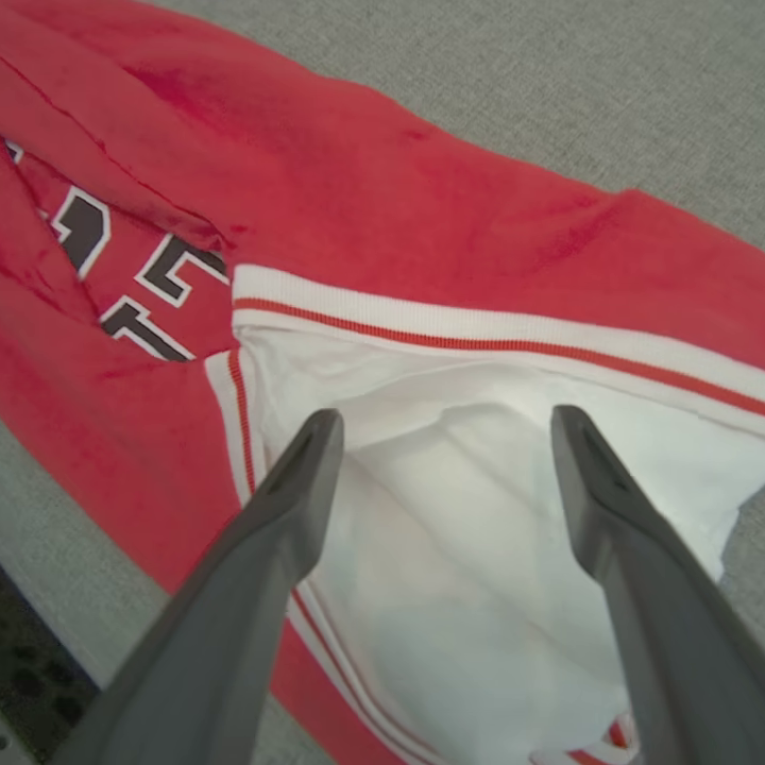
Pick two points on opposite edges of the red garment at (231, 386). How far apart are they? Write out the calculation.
True span ≈ 16.4 cm
Endpoints: (156, 580), (350, 84)
Apparent span = sqrt((350 - 156)^2 + (580 - 84)^2) = 533 px
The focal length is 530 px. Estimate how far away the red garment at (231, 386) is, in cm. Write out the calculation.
Distance = focal length * true span / apparent span = 530 * 16.4 / 533 = 16.3 cm
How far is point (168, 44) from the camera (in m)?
0.179
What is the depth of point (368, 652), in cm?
12.6
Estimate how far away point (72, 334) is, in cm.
15.7
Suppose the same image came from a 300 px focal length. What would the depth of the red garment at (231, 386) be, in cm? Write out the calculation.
Distance = focal length * true span / apparent span = 300 * 16.4 / 533 = 9.2 cm
